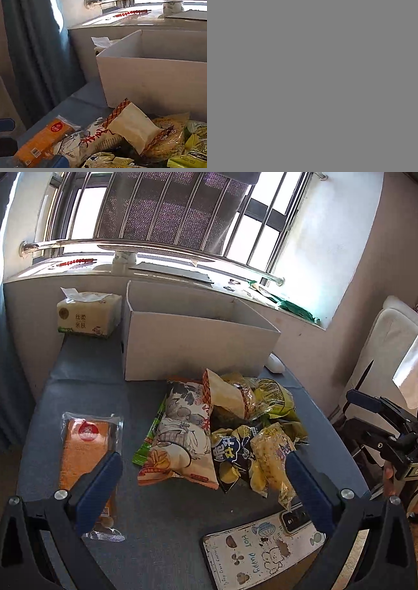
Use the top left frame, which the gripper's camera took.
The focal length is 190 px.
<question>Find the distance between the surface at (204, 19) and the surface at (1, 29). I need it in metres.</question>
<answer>1.017 m</answer>
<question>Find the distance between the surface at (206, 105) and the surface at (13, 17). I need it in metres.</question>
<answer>0.766 m</answer>
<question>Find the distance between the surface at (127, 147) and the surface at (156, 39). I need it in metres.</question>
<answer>0.324 m</answer>
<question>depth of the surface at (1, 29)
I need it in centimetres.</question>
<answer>96.0 cm</answer>
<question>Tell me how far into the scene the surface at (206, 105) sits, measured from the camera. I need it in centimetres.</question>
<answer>28.2 cm</answer>
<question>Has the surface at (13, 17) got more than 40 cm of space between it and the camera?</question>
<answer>yes</answer>
